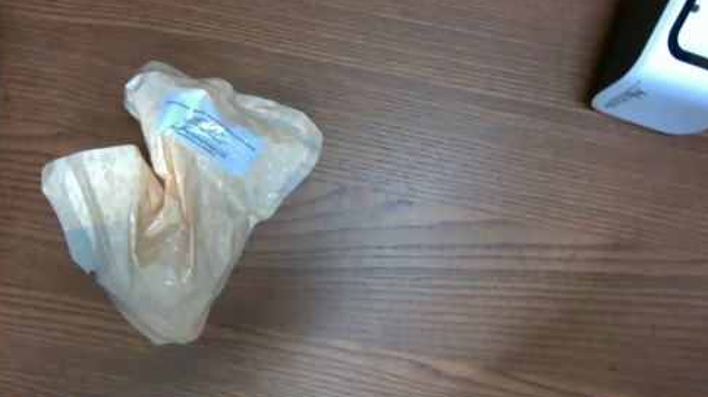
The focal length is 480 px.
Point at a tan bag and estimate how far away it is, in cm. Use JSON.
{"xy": [157, 223], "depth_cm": 30.4}
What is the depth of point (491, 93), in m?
0.373
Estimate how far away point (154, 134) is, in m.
0.304
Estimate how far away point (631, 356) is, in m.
0.395
